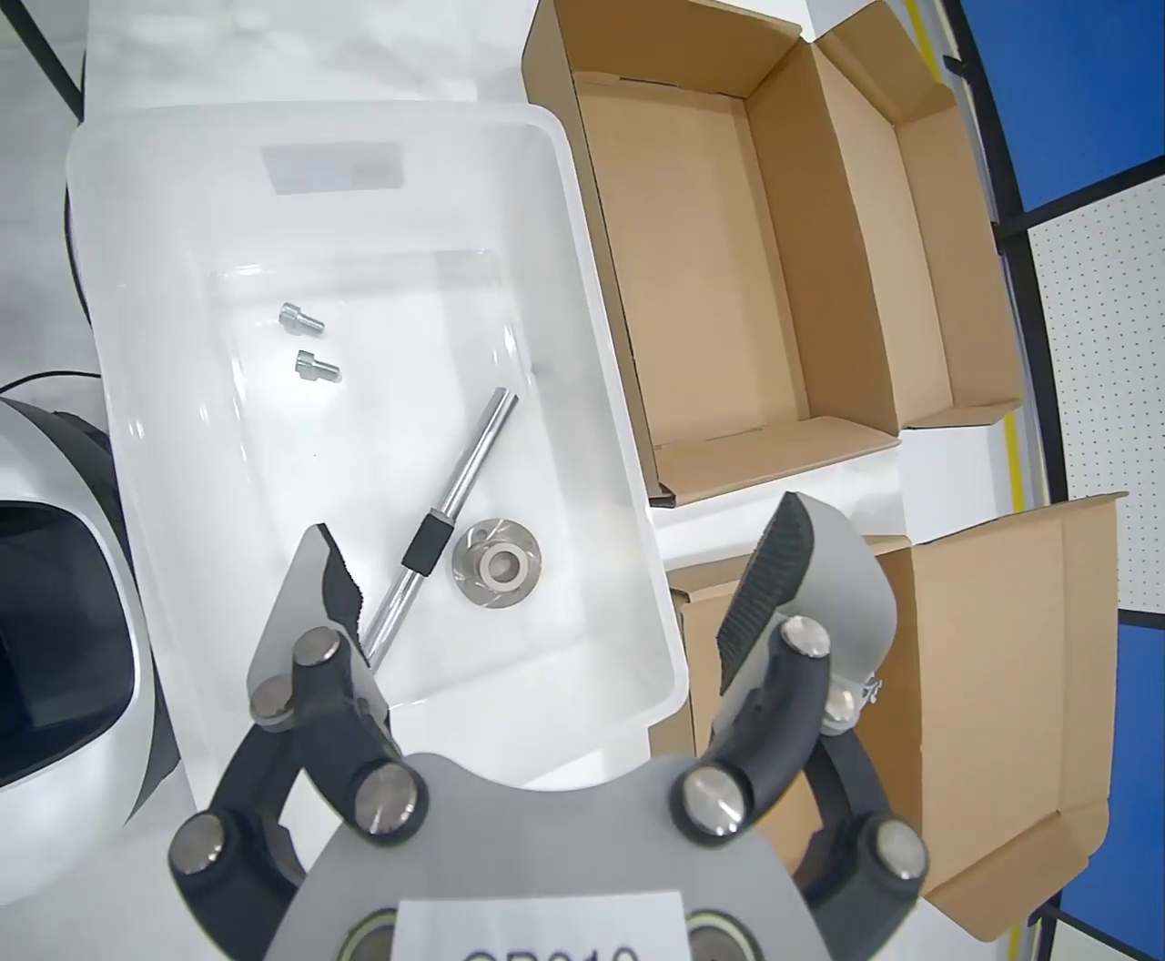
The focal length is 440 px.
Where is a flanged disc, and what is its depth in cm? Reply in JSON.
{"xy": [498, 567], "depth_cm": 27.2}
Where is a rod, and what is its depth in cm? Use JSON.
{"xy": [460, 487], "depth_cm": 26.6}
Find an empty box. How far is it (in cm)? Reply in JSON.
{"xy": [710, 273], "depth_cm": 35.2}
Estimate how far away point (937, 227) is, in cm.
39.0
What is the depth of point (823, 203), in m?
0.321
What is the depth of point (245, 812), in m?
0.068
